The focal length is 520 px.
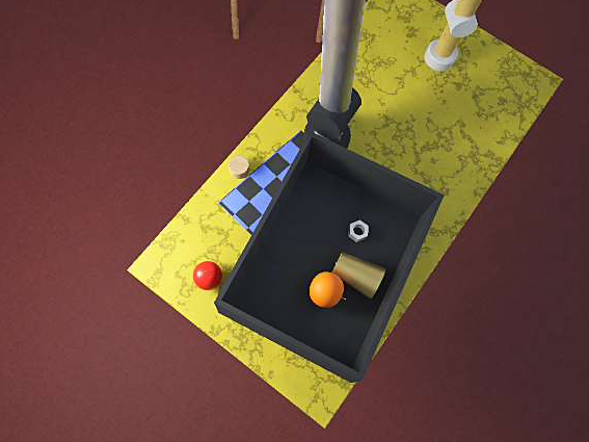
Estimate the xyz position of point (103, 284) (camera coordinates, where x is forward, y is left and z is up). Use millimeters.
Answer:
(1978, 734, -244)

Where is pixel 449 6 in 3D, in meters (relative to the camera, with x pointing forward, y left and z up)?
(1.156, -0.338, 0.468)

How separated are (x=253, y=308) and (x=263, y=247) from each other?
13.2cm

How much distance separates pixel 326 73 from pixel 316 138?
0.542 ft

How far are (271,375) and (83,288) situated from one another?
1211 mm

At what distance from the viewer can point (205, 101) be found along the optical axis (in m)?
2.269

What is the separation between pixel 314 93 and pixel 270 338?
0.589m

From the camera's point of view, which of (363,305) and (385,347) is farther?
(385,347)

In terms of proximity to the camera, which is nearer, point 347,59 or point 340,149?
point 347,59

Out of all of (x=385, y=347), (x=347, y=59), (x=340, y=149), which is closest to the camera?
(x=347, y=59)

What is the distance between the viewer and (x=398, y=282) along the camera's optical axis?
100.2cm

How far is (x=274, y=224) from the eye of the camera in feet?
3.700

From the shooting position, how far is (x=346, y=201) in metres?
1.157

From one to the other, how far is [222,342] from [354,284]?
290 mm

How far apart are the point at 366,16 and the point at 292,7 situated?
4.088 feet

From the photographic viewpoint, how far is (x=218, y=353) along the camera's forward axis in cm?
192.6

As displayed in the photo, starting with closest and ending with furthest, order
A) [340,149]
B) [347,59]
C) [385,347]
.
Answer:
1. [347,59]
2. [340,149]
3. [385,347]

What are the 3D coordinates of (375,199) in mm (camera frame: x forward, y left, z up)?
(1163, -180, 48)

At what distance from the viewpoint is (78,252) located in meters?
2.013

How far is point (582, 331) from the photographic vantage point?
2.050 m

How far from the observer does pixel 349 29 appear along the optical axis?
32.51 inches

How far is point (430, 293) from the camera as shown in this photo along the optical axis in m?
2.057

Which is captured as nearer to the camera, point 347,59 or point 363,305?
point 347,59
